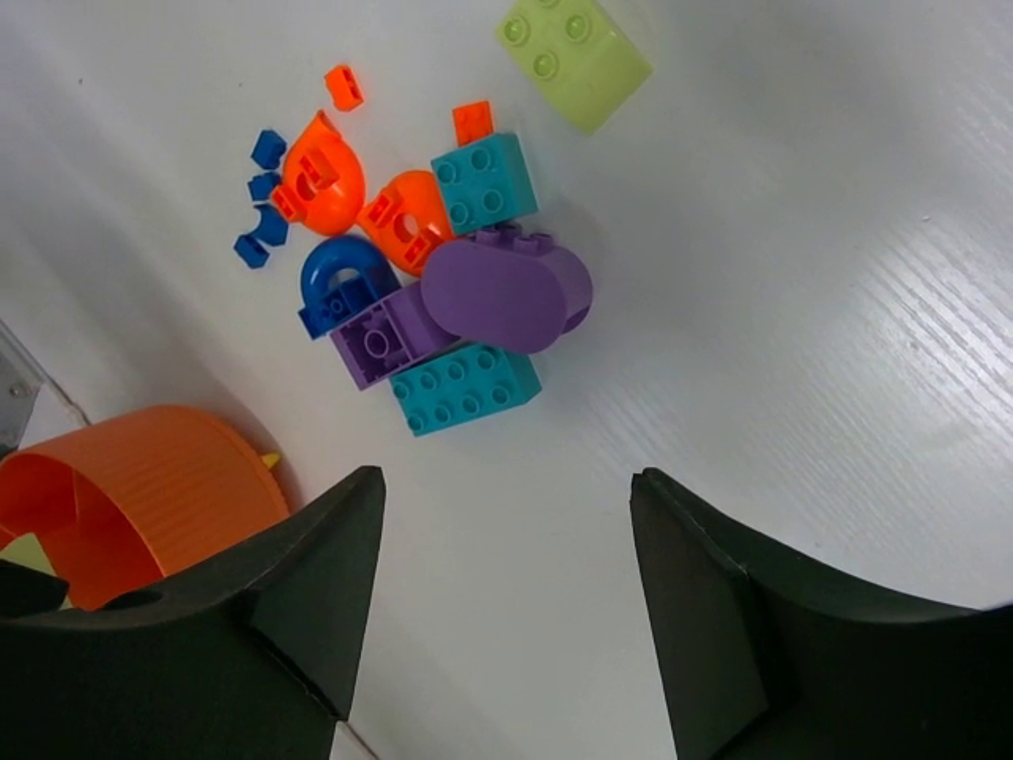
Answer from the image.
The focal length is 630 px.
If the robot picked up the yellow-green brick at (x=564, y=43), which way would it have to carry it in the image to reach the purple lego at (x=504, y=288), down or up? Answer: Down.
Would you say the purple lego at (x=504, y=288) is wider than 8 centimeters? Answer: No.
Looking at this image, is the teal brick at (x=480, y=380) too wide for a gripper whose fingers open to 1 centimeter? Answer: Yes.
In the camera's frame, what displacement brings the teal brick at (x=480, y=380) to where the yellow-green brick at (x=564, y=43) is? Give left/right, up/down and forward/back. (in cm) Answer: Right 3.2 centimeters, then up 11.4 centimeters, then back 5.8 centimeters.
